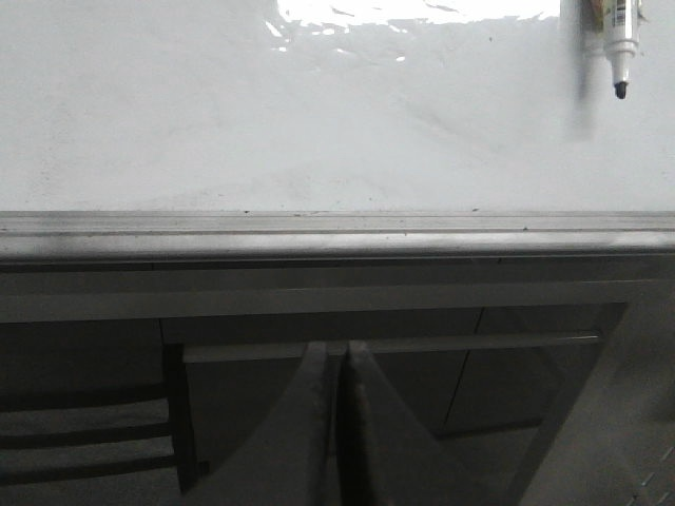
1. What lateral offset do the fingertips have to make up to be aligned with the whiteboard seen at (404, 105)? Reply in plain English.
From here, 3.4 centimeters to the right.
2. Along the gripper's forward direction, how far do the fingertips have left to the whiteboard seen at (404, 105)? Reply in plain English.
That'd be 15.1 centimeters.
